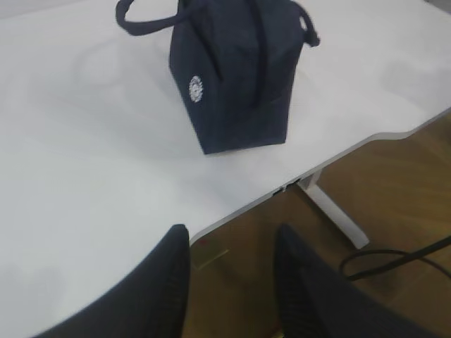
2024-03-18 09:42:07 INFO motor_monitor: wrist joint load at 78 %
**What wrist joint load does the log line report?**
78 %

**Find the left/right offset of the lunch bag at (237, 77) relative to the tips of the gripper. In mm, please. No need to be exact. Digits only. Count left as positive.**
-8

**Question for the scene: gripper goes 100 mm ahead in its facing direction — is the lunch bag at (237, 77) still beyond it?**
Yes.

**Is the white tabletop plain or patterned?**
Plain, with no pattern

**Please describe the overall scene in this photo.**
A dark fabric bag with a strap sits on a white table, seen from above at an angle. Below the table edge there is a brown floor with a table leg and a dark cable. Two dark, blurry gripper fingers reach in from the bottom of the view.

